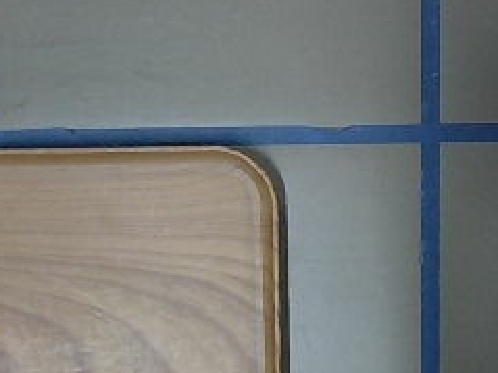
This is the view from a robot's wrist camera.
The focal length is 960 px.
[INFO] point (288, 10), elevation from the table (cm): 0.0
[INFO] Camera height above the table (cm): 51.6
